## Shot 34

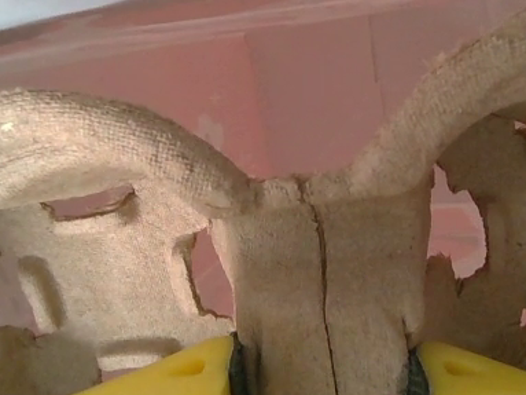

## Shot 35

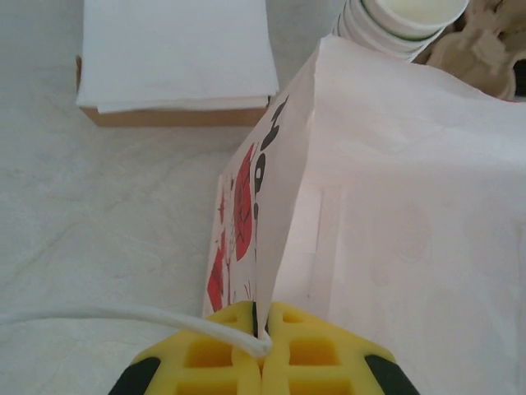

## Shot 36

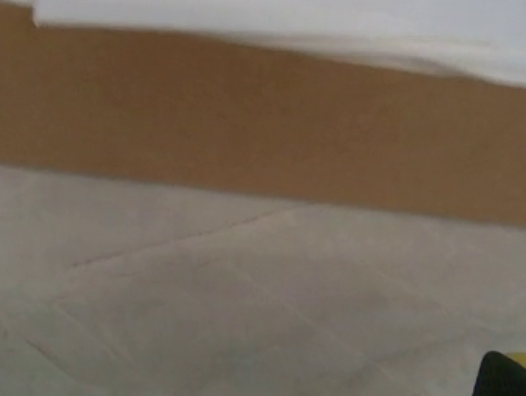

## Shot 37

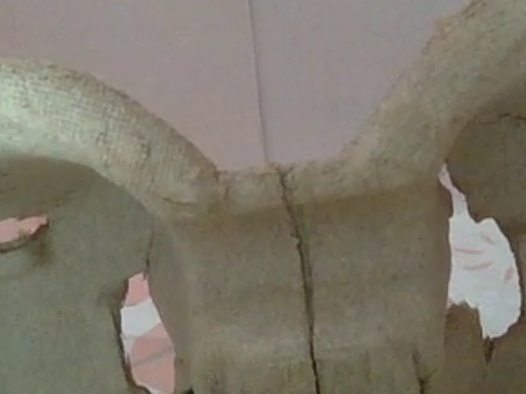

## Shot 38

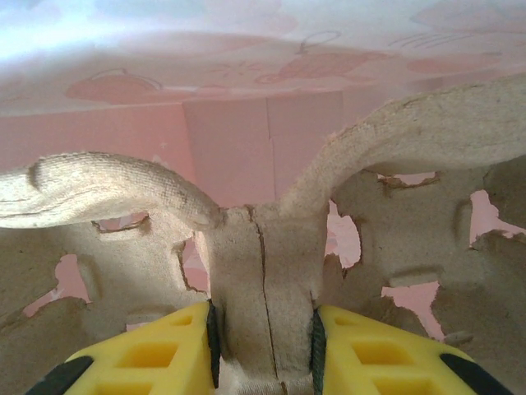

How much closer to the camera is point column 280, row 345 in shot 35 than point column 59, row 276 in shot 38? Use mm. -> 63 millimeters.
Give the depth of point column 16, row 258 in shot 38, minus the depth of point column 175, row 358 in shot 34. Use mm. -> 25 millimeters.
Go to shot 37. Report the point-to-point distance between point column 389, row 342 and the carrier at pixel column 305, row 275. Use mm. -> About 11 millimeters.
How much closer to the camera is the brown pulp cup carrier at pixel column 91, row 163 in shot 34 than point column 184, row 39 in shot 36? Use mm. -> 34 millimeters.
